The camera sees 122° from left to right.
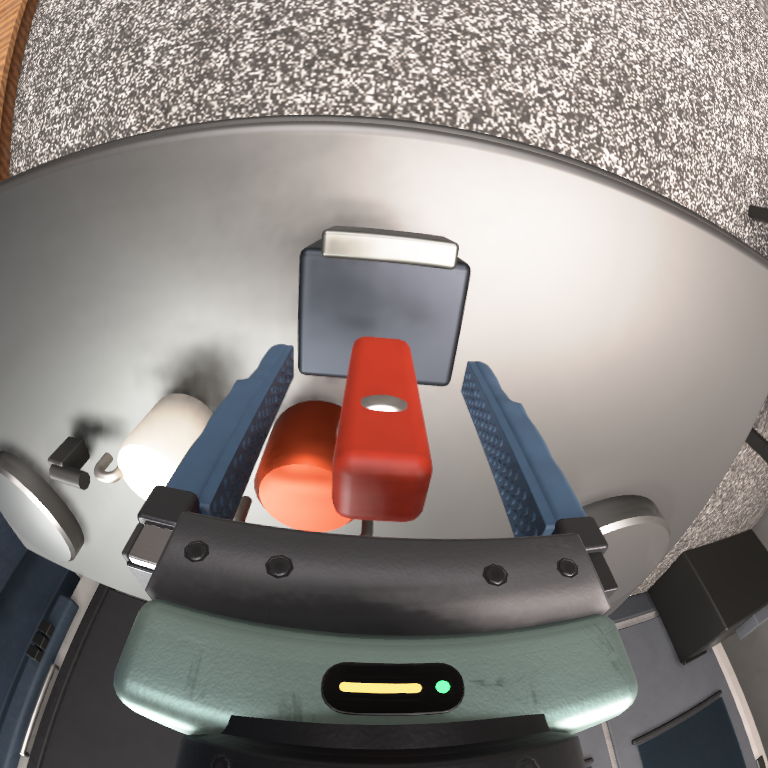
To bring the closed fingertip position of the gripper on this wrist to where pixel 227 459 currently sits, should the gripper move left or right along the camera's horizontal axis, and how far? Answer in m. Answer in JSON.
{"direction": "left", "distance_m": 0.040}

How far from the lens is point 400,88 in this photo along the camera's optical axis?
0.800 meters

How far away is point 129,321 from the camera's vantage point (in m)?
0.314

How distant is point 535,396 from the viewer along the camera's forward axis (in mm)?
362

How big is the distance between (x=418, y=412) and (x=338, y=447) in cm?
3.1

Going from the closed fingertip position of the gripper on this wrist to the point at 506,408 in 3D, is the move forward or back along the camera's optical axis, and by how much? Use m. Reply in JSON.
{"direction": "back", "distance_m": 0.041}

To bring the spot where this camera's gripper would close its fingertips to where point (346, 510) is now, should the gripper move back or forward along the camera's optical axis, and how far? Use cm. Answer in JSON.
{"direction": "back", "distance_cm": 7.0}

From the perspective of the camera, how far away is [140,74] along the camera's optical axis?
0.688m

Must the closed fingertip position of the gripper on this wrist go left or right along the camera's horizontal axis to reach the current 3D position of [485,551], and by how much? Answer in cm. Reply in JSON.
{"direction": "right", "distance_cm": 2.1}

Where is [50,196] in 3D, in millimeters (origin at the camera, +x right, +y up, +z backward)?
(-372, 209, -237)

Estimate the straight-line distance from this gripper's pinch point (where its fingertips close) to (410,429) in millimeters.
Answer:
68

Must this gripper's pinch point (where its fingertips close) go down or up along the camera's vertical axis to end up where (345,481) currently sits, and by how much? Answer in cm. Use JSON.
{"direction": "down", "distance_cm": 3.3}

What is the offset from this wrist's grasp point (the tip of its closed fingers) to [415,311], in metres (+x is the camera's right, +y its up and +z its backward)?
(0.022, 0.039, -0.058)

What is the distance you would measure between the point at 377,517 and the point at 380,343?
8.5 centimetres

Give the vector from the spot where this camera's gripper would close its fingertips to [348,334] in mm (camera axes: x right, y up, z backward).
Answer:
(-21, 25, -65)

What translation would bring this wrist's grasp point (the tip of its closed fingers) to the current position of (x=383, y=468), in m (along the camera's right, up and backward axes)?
(0.002, -0.029, 0.076)

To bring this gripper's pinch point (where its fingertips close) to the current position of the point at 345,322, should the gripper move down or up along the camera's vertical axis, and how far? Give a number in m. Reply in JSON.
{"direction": "up", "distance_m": 0.033}

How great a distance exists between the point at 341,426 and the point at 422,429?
0.024m

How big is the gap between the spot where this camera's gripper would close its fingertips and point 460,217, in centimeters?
18.6

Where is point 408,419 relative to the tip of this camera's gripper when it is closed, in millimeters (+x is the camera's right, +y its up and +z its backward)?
(9, -18, 59)
